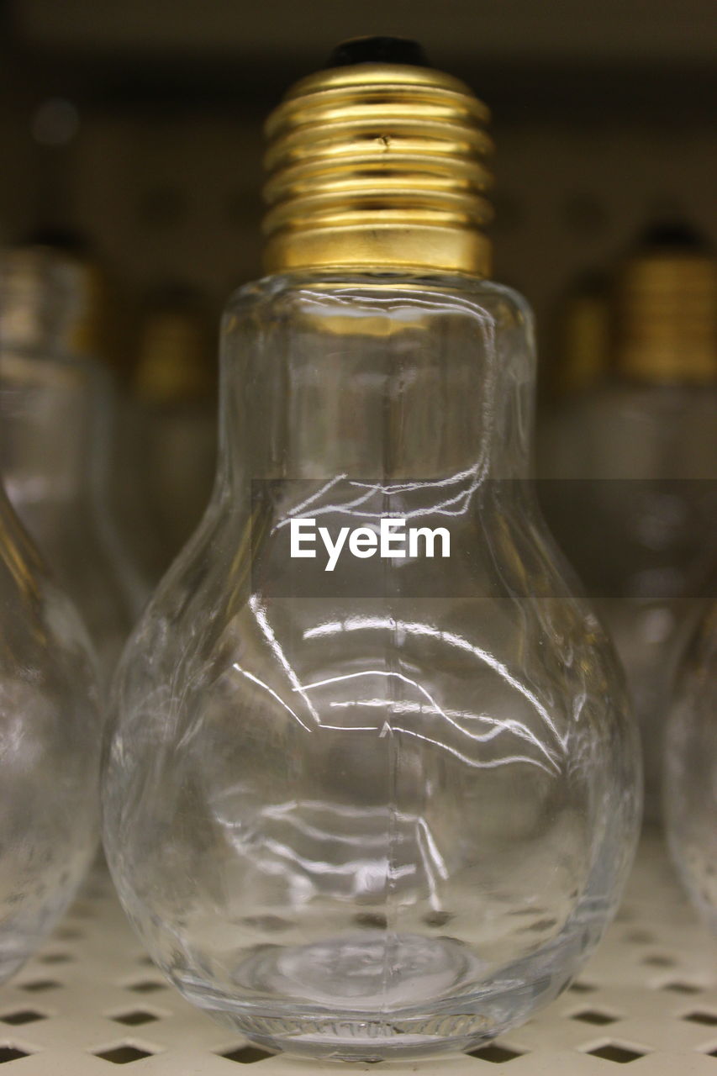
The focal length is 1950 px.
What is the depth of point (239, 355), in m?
0.29
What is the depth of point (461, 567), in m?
0.28
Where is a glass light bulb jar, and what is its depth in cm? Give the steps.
Location: (368, 683)
Opposite edges: (368, 1059), (376, 72)
Span in the image = sqrt((376 - 368)^2 + (1059 - 72)^2) = 987 px
True span ≈ 13.6 cm
Depth = focal length * true span / span in the image = 1950 * 13.6 / 987 = 26.9 cm
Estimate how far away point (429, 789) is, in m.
0.26
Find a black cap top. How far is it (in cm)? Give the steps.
Location: (378, 52)
Opposite edges: (330, 54), (423, 52)
Span in the image = sqrt((423 - 330)^2 + (54 - 52)^2) = 93 px
True span ≈ 1.3 cm
Depth = focal length * true span / span in the image = 1950 * 1.3 / 93 = 27.3 cm
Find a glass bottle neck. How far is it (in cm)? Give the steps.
Location: (376, 380)
Opposite edges: (224, 377), (532, 380)
Span in the image = sqrt((532 - 224)^2 + (380 - 377)^2) = 308 px
True span ≈ 4.5 cm
Depth = focal length * true span / span in the image = 1950 * 4.5 / 308 = 28.5 cm
